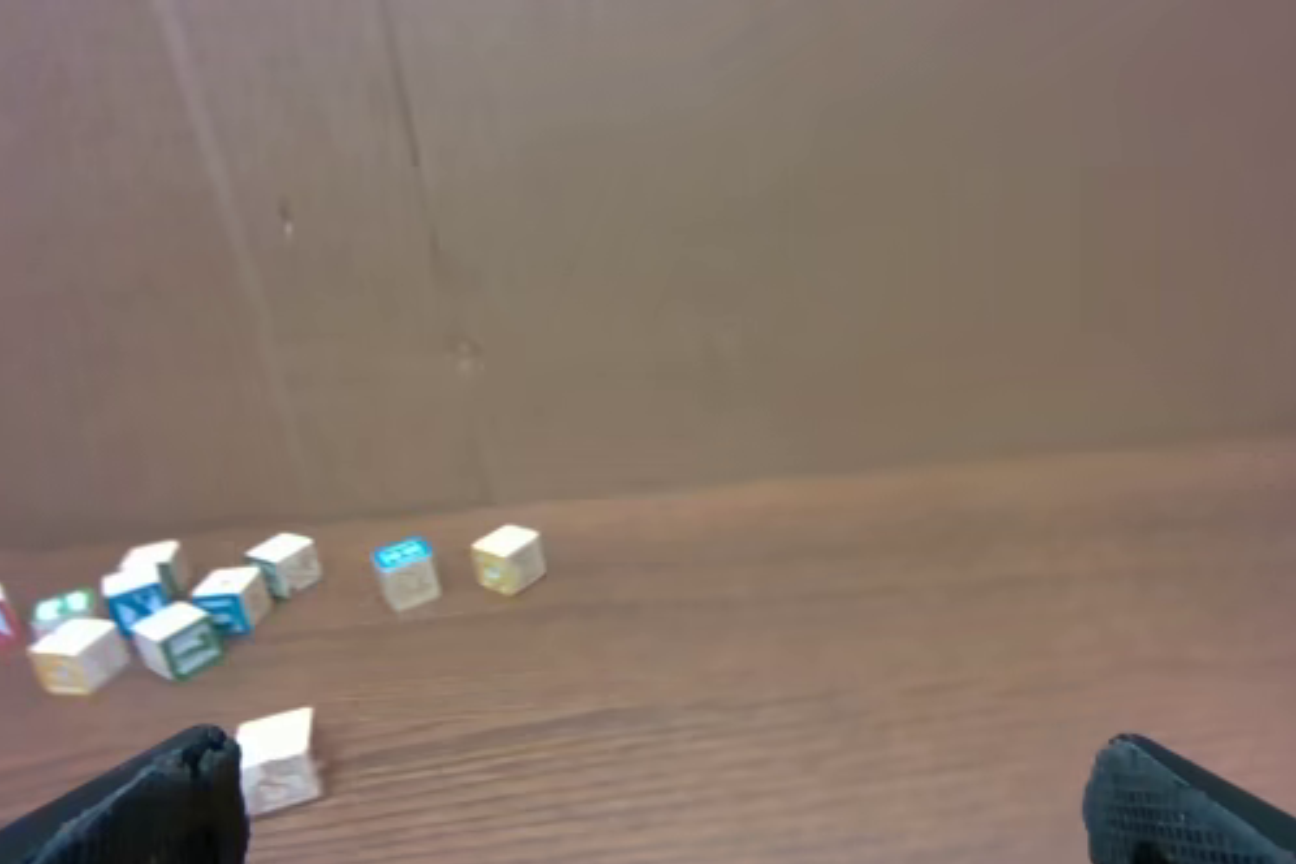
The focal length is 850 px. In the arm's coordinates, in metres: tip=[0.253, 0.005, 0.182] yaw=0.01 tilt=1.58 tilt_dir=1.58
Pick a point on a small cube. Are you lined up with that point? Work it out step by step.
Small cube: pixel (279, 756)
Going straight down, the gripper lands: below the image
Gap right in the image ≈ -0.193 m
Gap up in the image ≈ 0.204 m
Image right, in the arm's axes = (cos(yaw), sin(yaw)) = (cos(0.01), sin(0.01)) = (1.000, 0.010)
Image up, in the arm's axes = (-sin(yaw), cos(yaw)) = (-0.010, 1.000)
Move = gap right · image right + gap up · image up = -0.193 · (1.000, 0.010) + 0.204 · (-0.010, 1.000) = (-0.195, 0.202) m
Target = tip + move = (0.253, 0.005) + (-0.195, 0.202) = (0.058, 0.207) m
Length of the move = √((-0.195)² + 0.202²) = 0.281 m
Lined up (within 0.02 m)? 0.281 ≥ 0.02, so no
